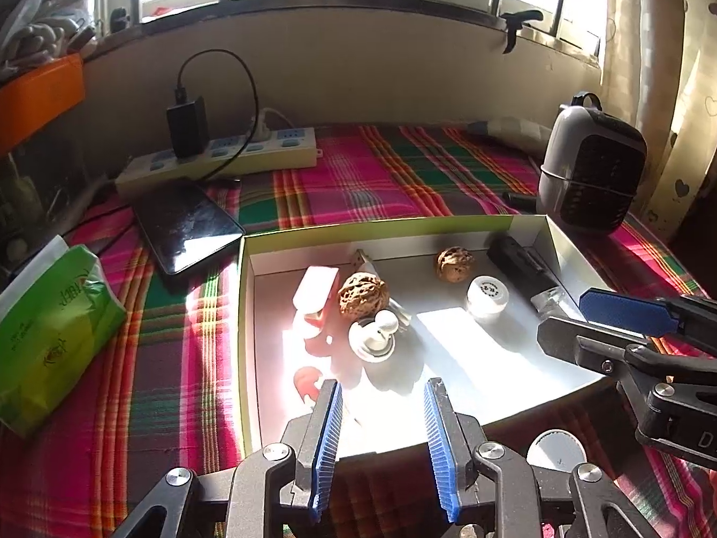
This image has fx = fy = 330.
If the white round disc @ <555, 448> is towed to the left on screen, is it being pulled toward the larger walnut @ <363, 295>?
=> Yes.
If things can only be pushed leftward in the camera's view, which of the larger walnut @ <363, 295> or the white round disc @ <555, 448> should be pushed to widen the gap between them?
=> The larger walnut.
